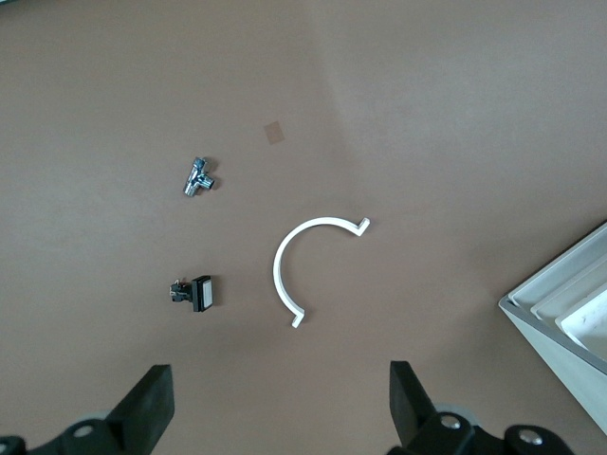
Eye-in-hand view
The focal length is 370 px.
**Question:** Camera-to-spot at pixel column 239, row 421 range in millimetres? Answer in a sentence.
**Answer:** It's roughly 601mm from the lens.

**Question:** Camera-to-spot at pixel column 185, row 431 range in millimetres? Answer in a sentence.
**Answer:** It's roughly 607mm from the lens.

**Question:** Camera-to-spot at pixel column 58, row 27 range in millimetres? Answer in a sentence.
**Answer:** It's roughly 546mm from the lens.

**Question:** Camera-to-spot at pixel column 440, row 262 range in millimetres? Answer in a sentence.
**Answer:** It's roughly 561mm from the lens.

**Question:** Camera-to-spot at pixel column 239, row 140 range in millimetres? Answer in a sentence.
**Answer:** It's roughly 553mm from the lens.

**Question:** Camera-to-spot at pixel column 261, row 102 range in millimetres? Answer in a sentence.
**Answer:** It's roughly 545mm from the lens.

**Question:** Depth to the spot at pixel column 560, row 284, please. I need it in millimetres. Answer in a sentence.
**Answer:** The camera is 517mm from the spot at pixel column 560, row 284.

